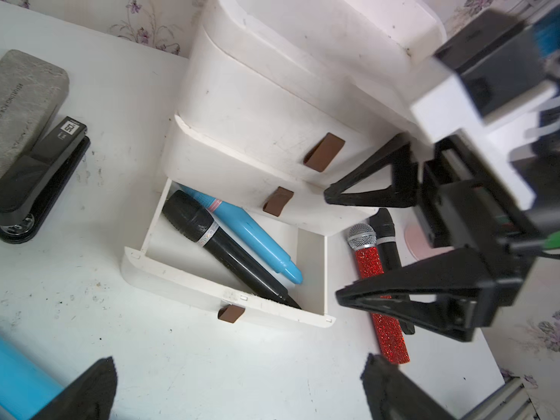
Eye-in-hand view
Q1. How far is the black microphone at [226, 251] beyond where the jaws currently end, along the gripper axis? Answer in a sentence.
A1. That'd be 222 millimetres.

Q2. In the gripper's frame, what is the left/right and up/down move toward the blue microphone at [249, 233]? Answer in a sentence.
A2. To center the blue microphone at [249, 233] on the tool axis, the gripper moves 9 millimetres right and 86 millimetres down.

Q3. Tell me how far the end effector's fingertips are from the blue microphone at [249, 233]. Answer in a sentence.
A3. It's 269 millimetres.

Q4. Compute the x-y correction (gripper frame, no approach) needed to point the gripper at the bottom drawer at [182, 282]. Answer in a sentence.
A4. To line the gripper up with the bottom drawer at [182, 282] in its own frame, it should move 62 millimetres left and 80 millimetres down.

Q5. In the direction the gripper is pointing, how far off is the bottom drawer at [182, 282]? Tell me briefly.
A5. Roughly 147 millimetres.

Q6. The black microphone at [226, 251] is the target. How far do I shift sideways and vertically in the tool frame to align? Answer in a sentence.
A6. Move the gripper 21 millimetres left and 93 millimetres down.

